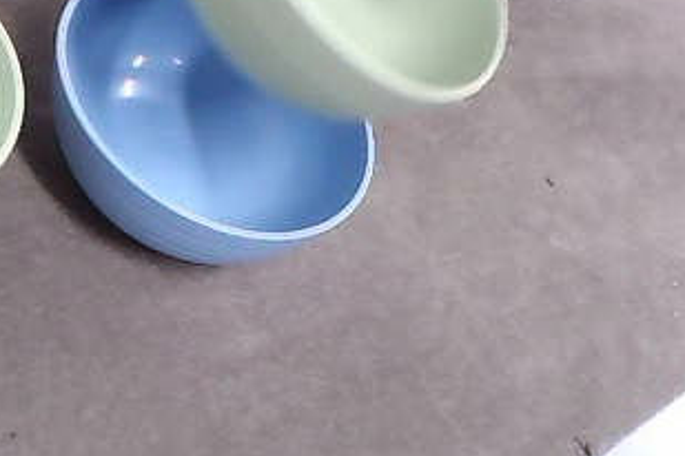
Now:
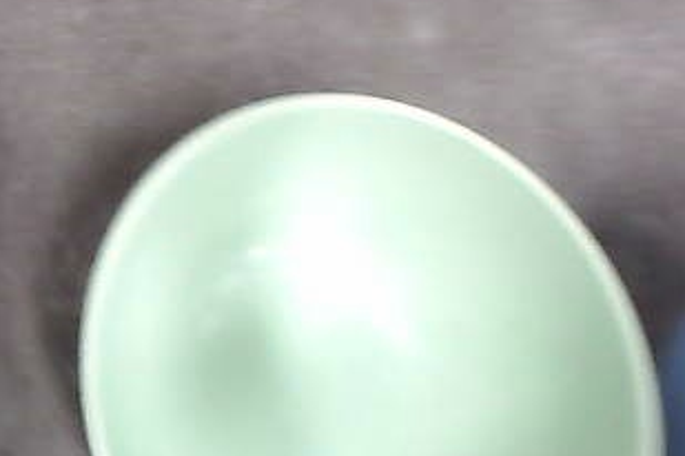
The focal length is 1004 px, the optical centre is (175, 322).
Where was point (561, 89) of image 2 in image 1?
out of view
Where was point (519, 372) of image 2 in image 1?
out of view
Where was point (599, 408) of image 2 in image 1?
out of view
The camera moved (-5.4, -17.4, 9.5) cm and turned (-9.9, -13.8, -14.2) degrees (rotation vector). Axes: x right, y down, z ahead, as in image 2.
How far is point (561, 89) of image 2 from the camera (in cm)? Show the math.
Same point in image 1: out of view, so can't triangulate
Depth ≈ 33.0 cm
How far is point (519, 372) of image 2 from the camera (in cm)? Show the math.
Same point in image 1: out of view, so can't triangulate
Depth ≈ 26.8 cm
